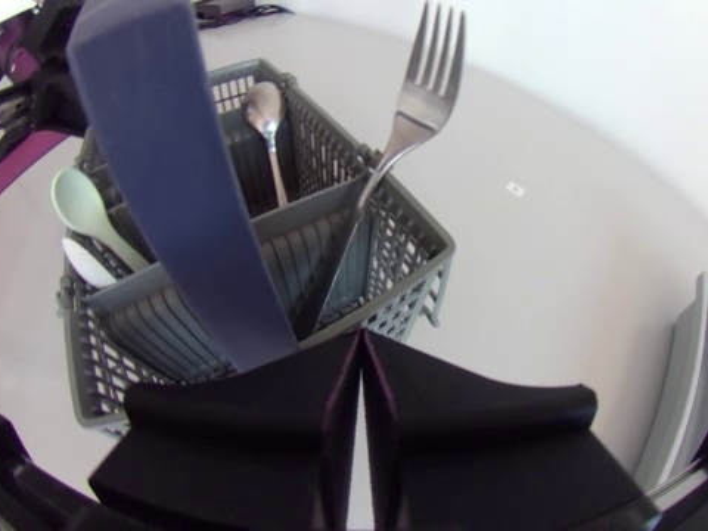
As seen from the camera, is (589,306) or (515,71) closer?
(589,306)

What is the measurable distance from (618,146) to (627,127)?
0.038 metres

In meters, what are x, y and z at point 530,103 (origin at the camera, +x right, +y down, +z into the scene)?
(0.277, -0.252, 0.431)

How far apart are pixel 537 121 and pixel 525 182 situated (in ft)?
0.532

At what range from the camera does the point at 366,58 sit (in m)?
0.494

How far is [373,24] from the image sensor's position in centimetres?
58.4

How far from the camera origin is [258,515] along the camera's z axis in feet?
0.102

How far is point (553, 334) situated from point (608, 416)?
0.084 metres

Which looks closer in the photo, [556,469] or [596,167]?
[556,469]

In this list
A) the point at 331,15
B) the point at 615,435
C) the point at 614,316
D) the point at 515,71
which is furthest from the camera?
the point at 331,15

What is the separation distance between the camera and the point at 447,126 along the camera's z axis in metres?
0.371

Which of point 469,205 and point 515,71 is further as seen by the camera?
point 515,71

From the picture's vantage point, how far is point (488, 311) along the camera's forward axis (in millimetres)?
233

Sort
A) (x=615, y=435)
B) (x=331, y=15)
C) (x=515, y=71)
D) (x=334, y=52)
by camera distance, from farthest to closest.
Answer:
(x=331, y=15) > (x=334, y=52) > (x=515, y=71) > (x=615, y=435)

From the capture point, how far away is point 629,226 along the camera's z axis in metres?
0.289

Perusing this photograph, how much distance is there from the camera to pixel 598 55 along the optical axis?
32.7 cm

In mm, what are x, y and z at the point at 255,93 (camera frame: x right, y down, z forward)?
(-71, -122, 210)

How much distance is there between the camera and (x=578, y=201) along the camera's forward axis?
307mm

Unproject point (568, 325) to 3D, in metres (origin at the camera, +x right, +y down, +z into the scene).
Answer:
(0.169, 0.050, 0.224)

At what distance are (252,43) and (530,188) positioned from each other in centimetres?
59.9

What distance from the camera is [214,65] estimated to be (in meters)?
0.494

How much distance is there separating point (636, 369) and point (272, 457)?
29.9 cm

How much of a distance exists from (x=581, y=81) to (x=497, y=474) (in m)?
0.573
